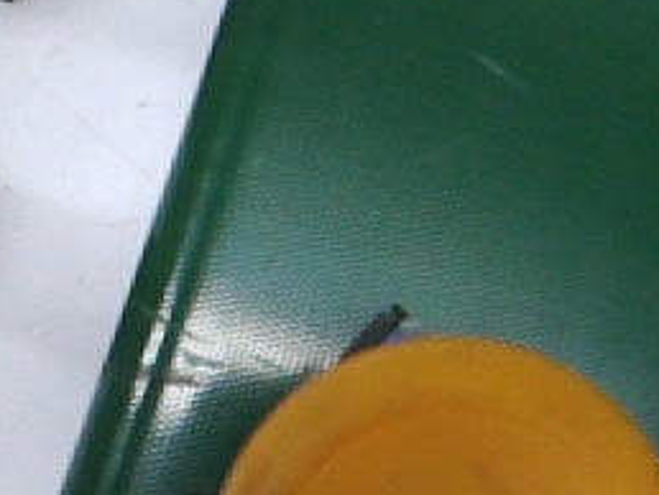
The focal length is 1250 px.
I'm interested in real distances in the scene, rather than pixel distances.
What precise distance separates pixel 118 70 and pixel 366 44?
85 mm

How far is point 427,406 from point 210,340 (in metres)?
0.080

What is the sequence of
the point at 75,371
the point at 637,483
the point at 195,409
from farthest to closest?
1. the point at 75,371
2. the point at 195,409
3. the point at 637,483

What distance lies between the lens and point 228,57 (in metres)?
0.193

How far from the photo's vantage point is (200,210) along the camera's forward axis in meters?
0.188

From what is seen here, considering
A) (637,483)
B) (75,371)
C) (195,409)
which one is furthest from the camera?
(75,371)

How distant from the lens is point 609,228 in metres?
0.186

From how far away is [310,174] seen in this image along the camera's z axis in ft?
0.616

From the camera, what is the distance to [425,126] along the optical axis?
189 millimetres

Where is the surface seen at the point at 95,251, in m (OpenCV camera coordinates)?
(-0.046, 0.001, 0.255)

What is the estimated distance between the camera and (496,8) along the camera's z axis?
0.191 metres

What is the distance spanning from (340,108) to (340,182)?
11 mm

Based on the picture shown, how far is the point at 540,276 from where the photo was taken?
18.5cm

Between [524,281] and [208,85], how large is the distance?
57 mm

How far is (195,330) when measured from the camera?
185 millimetres

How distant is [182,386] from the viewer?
0.184 meters

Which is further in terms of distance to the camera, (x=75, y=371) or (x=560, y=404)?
(x=75, y=371)

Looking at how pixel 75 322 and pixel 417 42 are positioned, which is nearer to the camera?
pixel 417 42

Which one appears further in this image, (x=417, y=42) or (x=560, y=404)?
(x=417, y=42)

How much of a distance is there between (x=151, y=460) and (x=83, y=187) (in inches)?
3.52

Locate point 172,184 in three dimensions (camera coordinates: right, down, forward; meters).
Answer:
(-0.023, -0.009, 0.192)

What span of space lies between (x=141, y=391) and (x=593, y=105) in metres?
0.080

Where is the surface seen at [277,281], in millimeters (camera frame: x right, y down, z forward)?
(-8, 5, 186)
